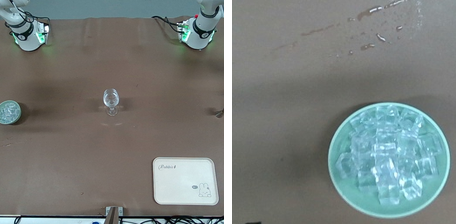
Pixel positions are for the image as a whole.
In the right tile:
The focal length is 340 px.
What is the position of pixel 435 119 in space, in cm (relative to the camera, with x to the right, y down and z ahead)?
(11.3, 1.0, 40.6)

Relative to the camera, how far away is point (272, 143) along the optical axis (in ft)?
1.446

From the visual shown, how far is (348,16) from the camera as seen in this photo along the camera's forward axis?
15.50 inches

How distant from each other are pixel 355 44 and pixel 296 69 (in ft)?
0.255

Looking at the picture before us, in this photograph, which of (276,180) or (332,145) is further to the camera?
(276,180)

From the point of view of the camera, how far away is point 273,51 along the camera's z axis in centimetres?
41.5

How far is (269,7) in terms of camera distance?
404 millimetres

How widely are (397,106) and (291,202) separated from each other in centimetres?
20.0

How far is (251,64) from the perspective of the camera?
16.61 inches

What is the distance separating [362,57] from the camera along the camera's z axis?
1.319ft

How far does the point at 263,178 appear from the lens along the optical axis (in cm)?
45.3

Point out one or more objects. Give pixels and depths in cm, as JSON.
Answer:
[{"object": "ice", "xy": [388, 156], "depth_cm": 38.2}, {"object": "bowl", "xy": [338, 165], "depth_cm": 38.0}]

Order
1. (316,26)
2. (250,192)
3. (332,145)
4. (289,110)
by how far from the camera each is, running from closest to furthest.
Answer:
(332,145) < (316,26) < (289,110) < (250,192)

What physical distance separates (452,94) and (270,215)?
284 mm

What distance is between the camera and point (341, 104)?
1.371 ft

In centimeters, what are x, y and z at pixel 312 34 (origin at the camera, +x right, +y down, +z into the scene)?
(-3.6, -9.2, 40.4)

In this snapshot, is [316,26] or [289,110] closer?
[316,26]

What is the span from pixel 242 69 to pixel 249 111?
0.171 ft
